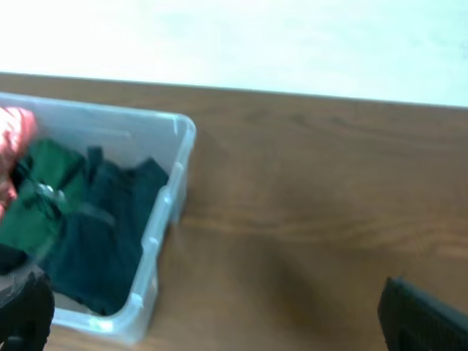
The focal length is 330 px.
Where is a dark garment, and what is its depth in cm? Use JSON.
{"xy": [89, 264], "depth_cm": 36.8}
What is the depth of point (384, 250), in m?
0.46
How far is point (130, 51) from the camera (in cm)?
66.0
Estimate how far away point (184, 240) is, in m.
0.47
